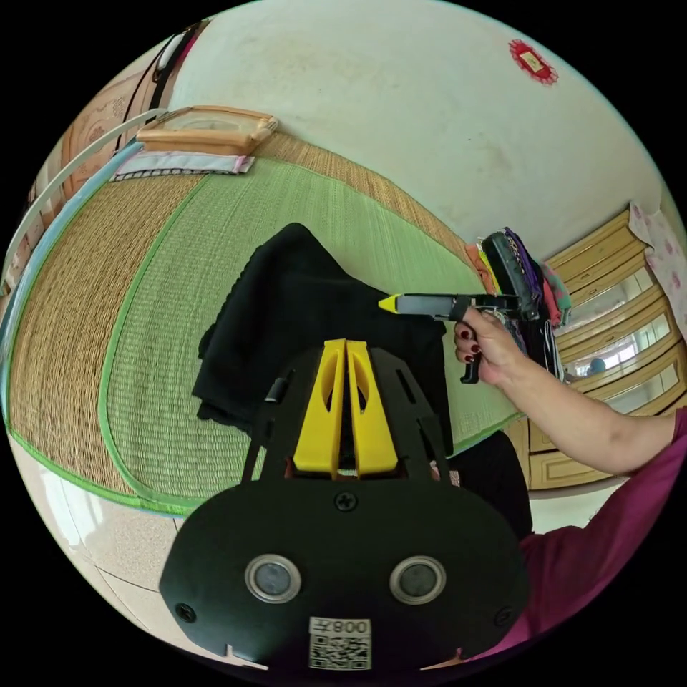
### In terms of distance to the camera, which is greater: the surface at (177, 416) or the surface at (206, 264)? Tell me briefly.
the surface at (206, 264)

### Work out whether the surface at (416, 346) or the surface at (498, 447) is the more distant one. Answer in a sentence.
I think the surface at (498, 447).

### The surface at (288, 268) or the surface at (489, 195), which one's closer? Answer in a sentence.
That's the surface at (288, 268).

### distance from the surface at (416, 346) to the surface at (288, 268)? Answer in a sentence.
The distance is about 39.6cm.

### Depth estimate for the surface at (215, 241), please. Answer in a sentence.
It's 38.4cm away.

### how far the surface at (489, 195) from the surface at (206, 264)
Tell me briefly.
Straight line: 191.7cm.

